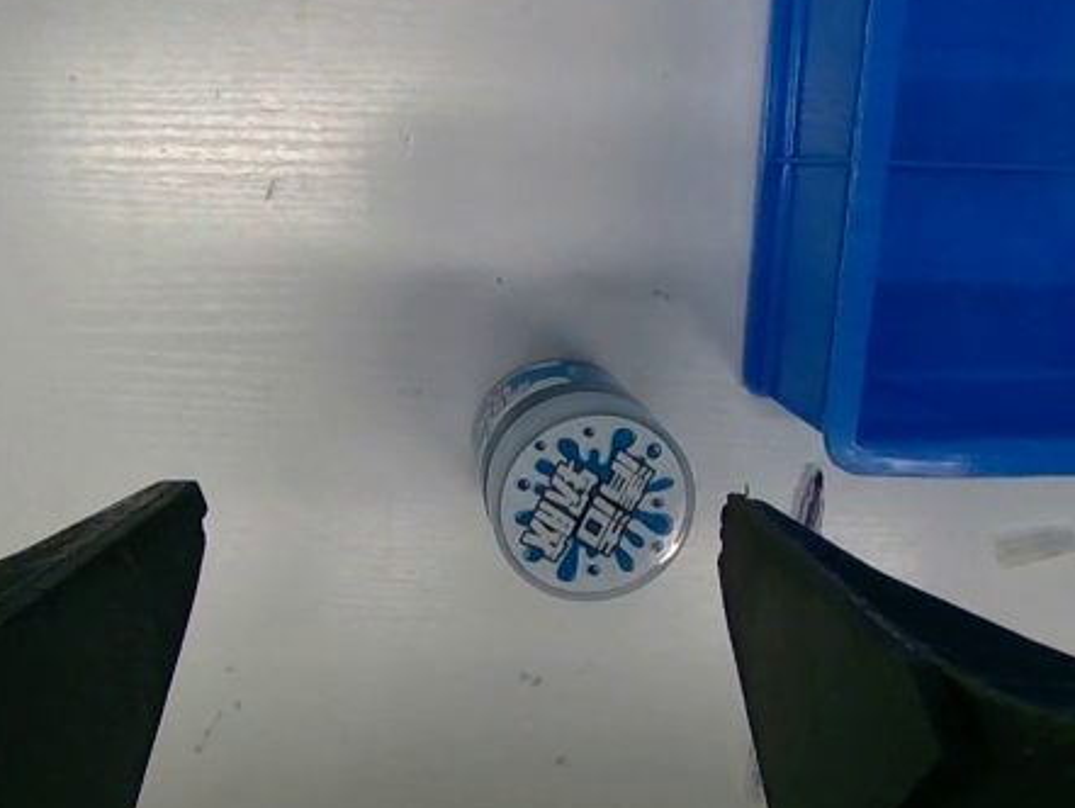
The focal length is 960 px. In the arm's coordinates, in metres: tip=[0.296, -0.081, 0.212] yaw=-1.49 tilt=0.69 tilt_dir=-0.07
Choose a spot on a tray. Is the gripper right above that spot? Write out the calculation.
Tray: at (1030, 152)
Spot straight below the gripper: (412, 339)
Gap right in the image: about 0.226 m
Gap up in the image: about 0.068 m
Image right, in the arm's axes = (cos(yaw), sin(yaw)) = (cos(-1.49), sin(-1.49)) = (0.081, -0.997)
Image up, in the arm's axes = (-sin(yaw), cos(yaw)) = (0.997, 0.081)
Move = gap right * image right + gap up * image up = 0.226 * (0.081, -0.997) + 0.068 * (0.997, 0.081) = (0.086, -0.220) m
New position = tip + move = (0.296, -0.081) + (0.086, -0.220) = (0.382, -0.301) m
Length of the move = sqrt(0.086^2 + (-0.220)^2) = 0.236 m
Lined up (within 0.02 m)? 0.236 >= 0.02, so no
